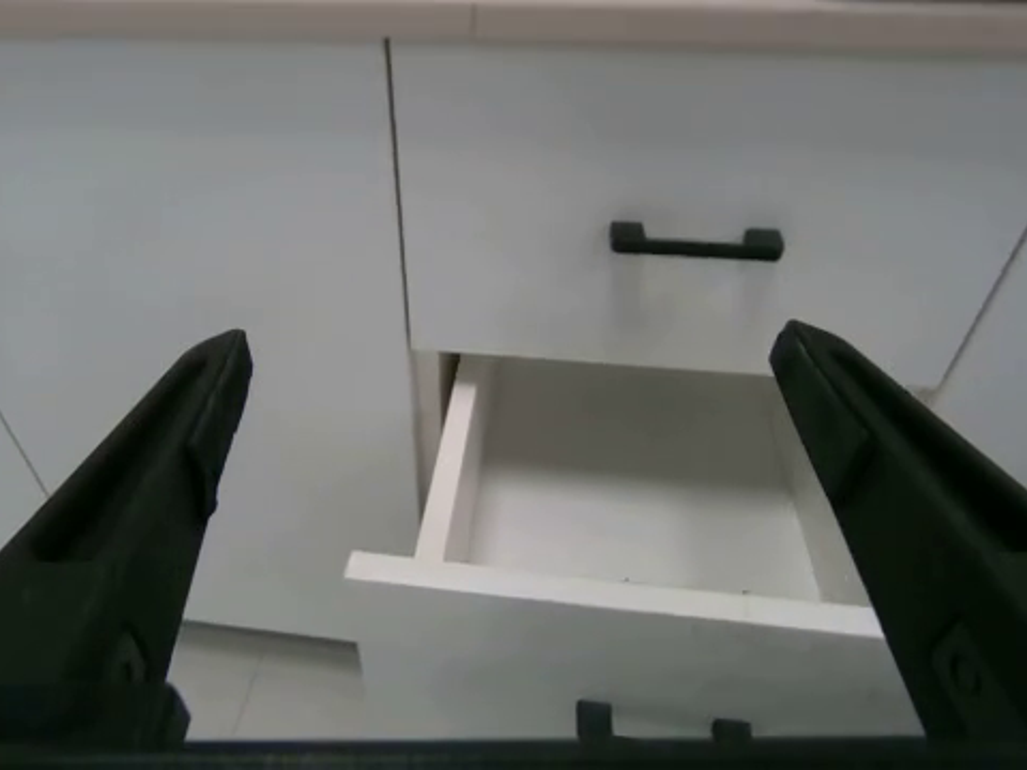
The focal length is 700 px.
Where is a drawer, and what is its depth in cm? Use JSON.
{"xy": [880, 157], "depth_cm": 38.0}
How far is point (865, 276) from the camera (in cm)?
42.7
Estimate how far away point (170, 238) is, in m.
0.46
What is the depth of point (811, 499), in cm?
57.6
